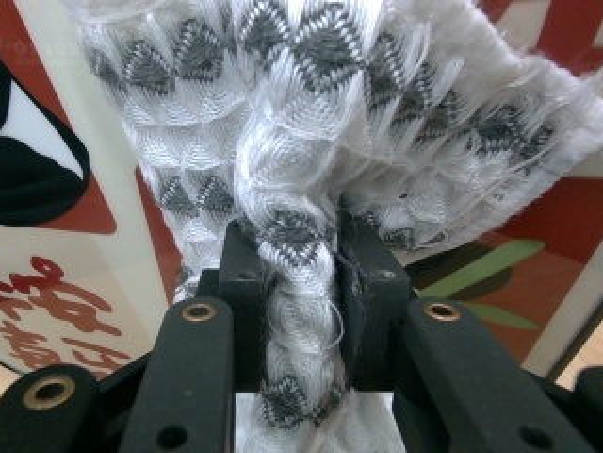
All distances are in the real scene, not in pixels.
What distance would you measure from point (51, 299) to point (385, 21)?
186mm

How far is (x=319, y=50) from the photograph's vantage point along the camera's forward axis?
6.2 centimetres

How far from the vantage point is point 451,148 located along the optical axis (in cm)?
8.2

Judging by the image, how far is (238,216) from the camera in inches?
3.30

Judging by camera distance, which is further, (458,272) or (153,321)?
(153,321)

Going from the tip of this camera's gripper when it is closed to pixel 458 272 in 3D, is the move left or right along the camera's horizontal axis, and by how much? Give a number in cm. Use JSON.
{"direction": "right", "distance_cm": 4.5}

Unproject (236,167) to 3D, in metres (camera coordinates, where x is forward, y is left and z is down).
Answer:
(0.076, 0.012, -0.011)

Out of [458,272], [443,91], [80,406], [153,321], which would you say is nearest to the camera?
[80,406]

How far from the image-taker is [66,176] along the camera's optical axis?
124 millimetres

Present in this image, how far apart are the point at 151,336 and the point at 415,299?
0.148 m

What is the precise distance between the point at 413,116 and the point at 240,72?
0.102ft

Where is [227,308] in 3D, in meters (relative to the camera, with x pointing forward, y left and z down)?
(0.069, 0.013, 0.014)

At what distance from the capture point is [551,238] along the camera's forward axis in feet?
0.392

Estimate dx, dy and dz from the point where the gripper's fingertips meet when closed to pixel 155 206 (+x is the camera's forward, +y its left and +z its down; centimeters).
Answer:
(1.4, 4.4, -1.3)

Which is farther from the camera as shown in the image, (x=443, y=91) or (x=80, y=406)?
(x=443, y=91)

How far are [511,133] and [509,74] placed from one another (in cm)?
1.2

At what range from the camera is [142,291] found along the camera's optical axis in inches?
6.39

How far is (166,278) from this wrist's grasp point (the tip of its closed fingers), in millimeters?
66

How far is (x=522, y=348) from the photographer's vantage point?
0.500 ft

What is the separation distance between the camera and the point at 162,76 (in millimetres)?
72

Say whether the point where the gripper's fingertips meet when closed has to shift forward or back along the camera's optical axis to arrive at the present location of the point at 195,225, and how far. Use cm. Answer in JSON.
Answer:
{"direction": "back", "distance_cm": 2.2}

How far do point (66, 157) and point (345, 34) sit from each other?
0.317 ft

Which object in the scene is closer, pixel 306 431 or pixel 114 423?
pixel 114 423

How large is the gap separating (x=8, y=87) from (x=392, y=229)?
108mm

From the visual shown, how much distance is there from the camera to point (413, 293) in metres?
0.079

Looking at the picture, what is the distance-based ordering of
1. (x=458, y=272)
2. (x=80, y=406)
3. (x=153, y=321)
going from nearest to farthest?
(x=80, y=406)
(x=458, y=272)
(x=153, y=321)

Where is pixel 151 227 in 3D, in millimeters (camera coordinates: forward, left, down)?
(134, 51, 0)
